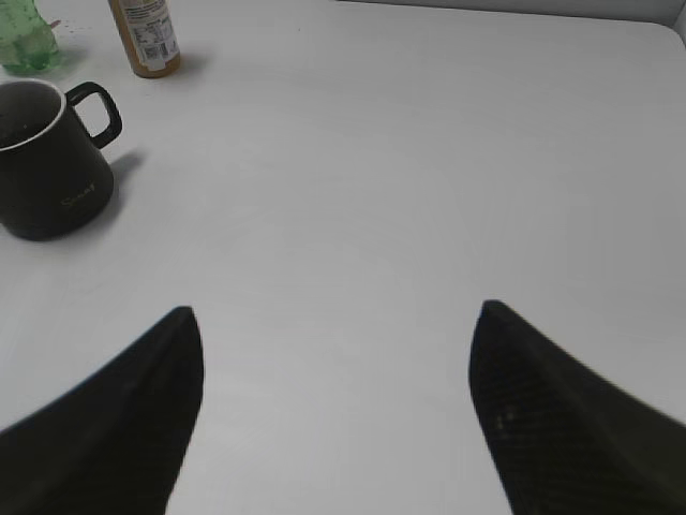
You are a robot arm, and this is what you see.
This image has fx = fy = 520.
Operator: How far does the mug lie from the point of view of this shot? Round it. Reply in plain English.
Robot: The mug sits about 15 inches away.
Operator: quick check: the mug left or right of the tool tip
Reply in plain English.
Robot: For the mug, it's left.
